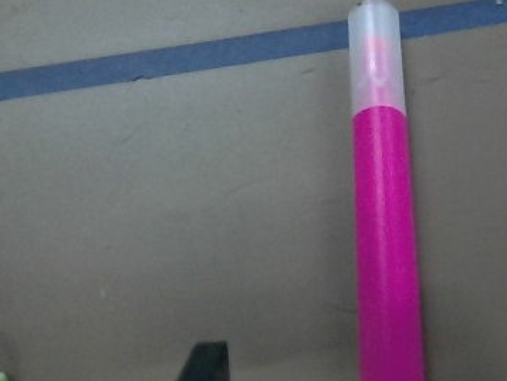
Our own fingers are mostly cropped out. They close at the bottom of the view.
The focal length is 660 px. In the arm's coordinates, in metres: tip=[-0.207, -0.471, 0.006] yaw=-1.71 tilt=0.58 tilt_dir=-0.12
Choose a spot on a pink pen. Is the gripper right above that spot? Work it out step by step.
Pink pen: at (392, 367)
Going straight down, the gripper lands at: (397, 364)
Gap right in the image ≈ -0.002 m
Gap up in the image ≈ -0.001 m
Image right, in the arm's axes = (cos(yaw), sin(yaw)) = (cos(-1.71), sin(-1.71)) = (-0.139, -0.990)
Image up, in the arm's axes = (-sin(yaw), cos(yaw)) = (0.990, -0.139)
Move = gap right × image right + gap up × image up = -0.002 × (-0.139, -0.990) + (-0.001) × (0.990, -0.139) = (-0.001, 0.002) m
New position = tip + move = (-0.207, -0.471) + (-0.001, 0.002) = (-0.208, -0.469) m
Distance to move = √((-0.001)² + 0.002²) = 0.002 m
Lined up (within 0.02 m)? 0.002 < 0.02, so yes
